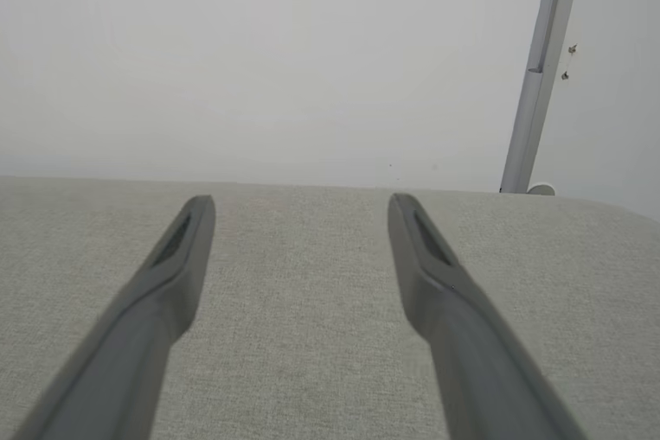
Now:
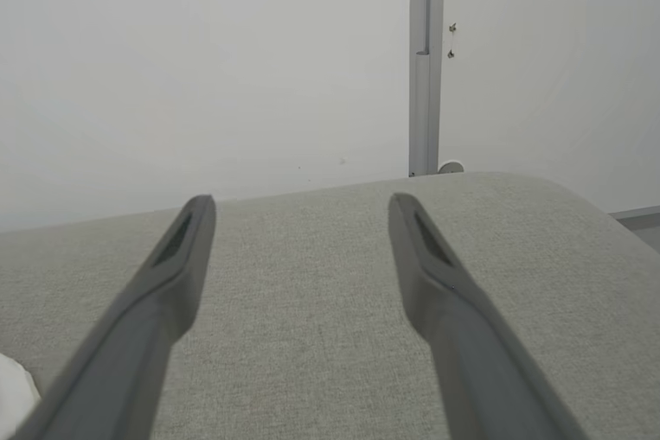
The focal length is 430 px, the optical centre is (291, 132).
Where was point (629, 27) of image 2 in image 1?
out of view
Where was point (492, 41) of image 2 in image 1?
[612, 69]
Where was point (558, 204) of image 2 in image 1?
out of view
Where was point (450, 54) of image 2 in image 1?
[564, 76]
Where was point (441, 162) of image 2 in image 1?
[532, 182]
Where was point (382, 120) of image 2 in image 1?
[482, 131]
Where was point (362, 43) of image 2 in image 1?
[476, 52]
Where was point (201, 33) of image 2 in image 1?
[323, 21]
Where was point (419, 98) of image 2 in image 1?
[523, 116]
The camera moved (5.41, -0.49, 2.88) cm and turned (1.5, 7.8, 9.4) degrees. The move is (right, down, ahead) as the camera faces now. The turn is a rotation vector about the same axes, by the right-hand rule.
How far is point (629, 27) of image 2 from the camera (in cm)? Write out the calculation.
In image 1: out of view, so can't triangulate
Estimated depth ≈ 65.0 cm
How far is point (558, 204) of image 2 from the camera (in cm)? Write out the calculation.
In image 1: out of view, so can't triangulate
Estimated depth ≈ 41.3 cm
